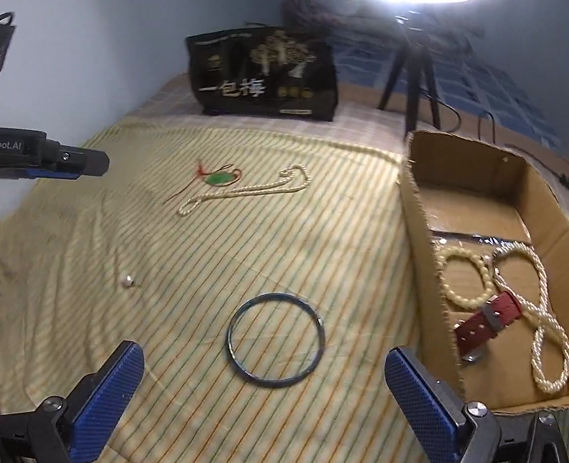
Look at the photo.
Question: The spot at (x=411, y=50) — depth? Roughly is fine.
Answer: 0.32 m

Question: The spot at (x=184, y=32) — depth? Roughly is fine.
Answer: 0.59 m

Question: The spot at (x=73, y=172) — depth? Roughly is fine.
Answer: 0.15 m

